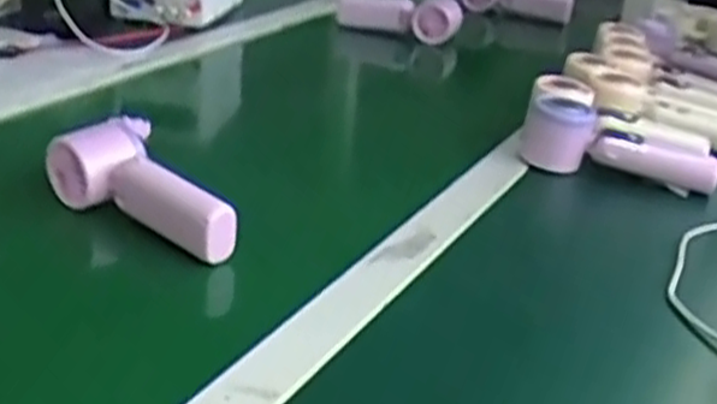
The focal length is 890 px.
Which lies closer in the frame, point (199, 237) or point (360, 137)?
point (199, 237)

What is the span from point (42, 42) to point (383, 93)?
0.57 m

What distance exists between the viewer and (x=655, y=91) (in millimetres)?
956

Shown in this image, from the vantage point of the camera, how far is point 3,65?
0.96m

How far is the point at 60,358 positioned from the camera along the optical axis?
74.1 centimetres

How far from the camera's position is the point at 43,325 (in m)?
0.73

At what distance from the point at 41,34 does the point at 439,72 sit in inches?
21.67

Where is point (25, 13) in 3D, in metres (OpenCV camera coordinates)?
(-0.407, -0.230, 1.085)

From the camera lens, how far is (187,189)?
1.994 ft

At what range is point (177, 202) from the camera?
1.999 ft

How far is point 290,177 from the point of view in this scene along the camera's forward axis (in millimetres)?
1687

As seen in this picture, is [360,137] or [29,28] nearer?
[29,28]

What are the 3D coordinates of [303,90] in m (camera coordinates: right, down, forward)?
(-0.093, -0.190, 1.522)

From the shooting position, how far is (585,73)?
943mm

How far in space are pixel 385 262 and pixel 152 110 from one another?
0.68m

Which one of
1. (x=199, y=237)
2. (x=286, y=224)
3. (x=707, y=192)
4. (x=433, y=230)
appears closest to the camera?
(x=199, y=237)

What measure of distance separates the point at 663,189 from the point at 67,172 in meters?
0.50

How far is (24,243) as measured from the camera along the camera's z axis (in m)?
0.72

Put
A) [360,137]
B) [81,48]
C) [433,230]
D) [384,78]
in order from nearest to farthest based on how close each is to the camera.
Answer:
[433,230] → [81,48] → [384,78] → [360,137]

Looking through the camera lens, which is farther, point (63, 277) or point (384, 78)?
point (384, 78)

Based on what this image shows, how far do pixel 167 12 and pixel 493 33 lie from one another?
1.995ft

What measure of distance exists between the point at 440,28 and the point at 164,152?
0.44 meters

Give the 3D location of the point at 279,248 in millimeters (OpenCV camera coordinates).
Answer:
(-163, 96, 1839)
